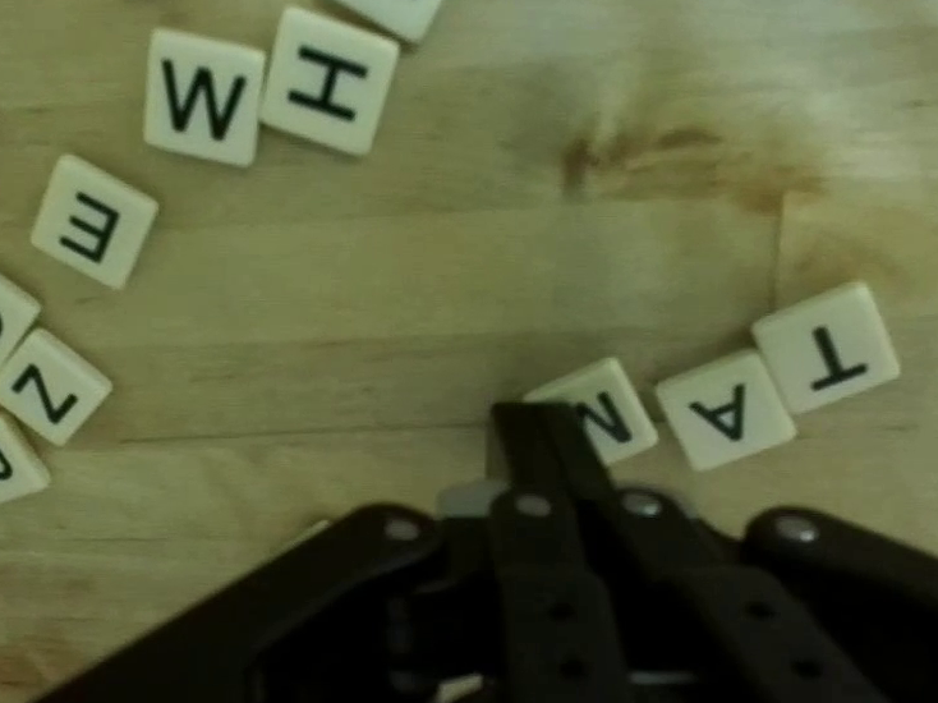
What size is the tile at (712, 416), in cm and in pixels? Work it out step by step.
Actual size ≈ 1.8 cm
Edges: (674, 432), (776, 391)
Size in the image = √((776 - 674)² + (432 - 391)²) = 110 px
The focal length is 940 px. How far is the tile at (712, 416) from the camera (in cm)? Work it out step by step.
Distance from the camera = focal length · actual size / size in the image = 940 · 1.8 / 110 = 15.4 cm
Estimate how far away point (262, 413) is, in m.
0.184
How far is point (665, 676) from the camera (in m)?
0.098
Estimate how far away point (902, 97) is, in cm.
14.0
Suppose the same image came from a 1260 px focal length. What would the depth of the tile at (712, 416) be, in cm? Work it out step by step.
Distance from the camera = focal length · actual size / size in the image = 1260 · 1.8 / 110 = 20.6 cm
